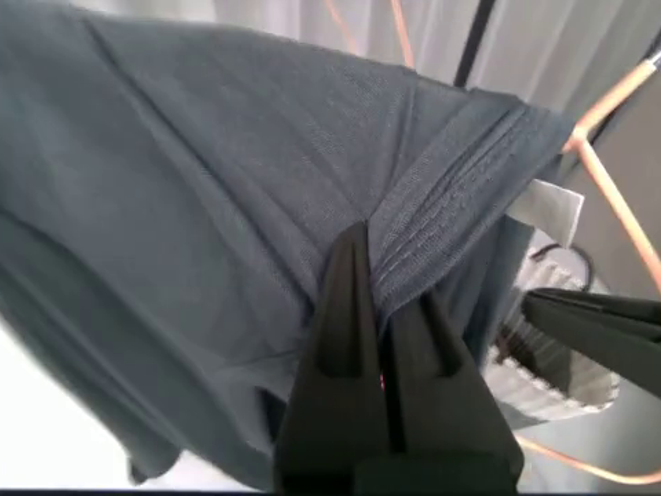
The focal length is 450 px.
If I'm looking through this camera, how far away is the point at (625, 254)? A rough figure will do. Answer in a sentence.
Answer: The camera sees the point at (625, 254) at a depth of 5 feet.
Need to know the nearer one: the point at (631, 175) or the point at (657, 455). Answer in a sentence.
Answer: In the depth comparison of the point at (631, 175) and the point at (657, 455), the closer one is the point at (657, 455).
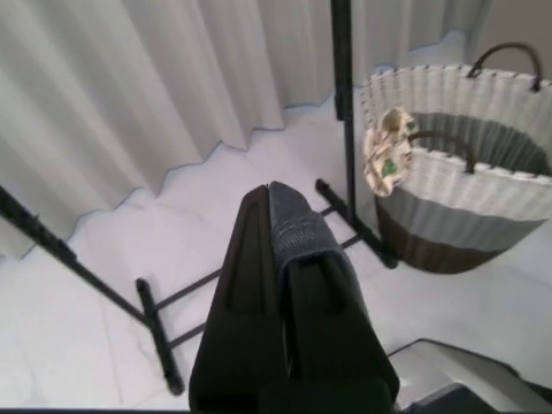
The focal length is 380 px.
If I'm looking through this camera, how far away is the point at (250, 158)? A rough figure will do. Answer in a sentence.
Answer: The camera sees the point at (250, 158) at a depth of 5 feet.
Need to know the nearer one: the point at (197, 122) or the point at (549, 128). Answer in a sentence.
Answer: In the depth comparison of the point at (197, 122) and the point at (549, 128), the closer one is the point at (549, 128).
